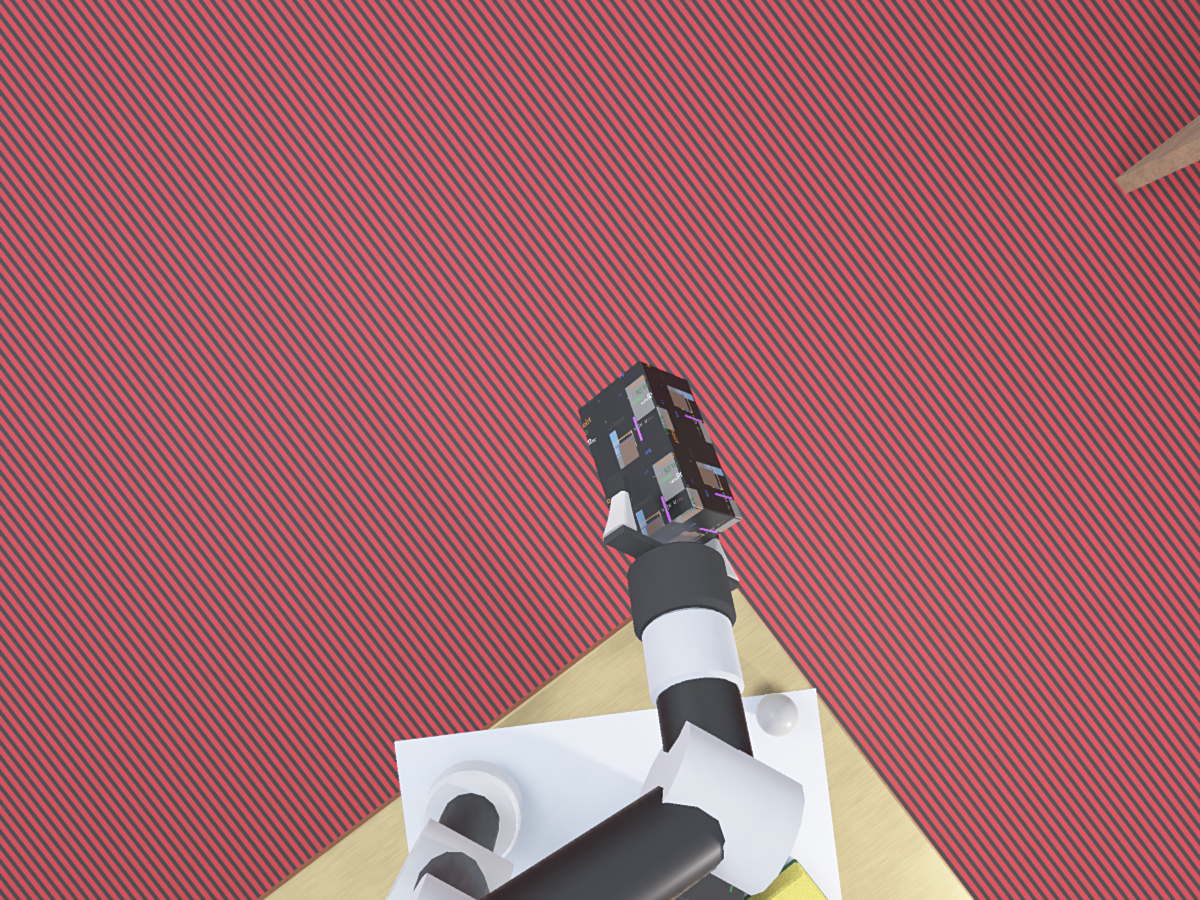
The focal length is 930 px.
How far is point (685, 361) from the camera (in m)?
1.636
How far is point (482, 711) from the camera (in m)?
1.647
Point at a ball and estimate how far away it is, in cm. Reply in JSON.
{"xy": [777, 714], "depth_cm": 85.1}
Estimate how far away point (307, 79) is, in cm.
162.7
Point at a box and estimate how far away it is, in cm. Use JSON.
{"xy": [659, 455], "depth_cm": 69.0}
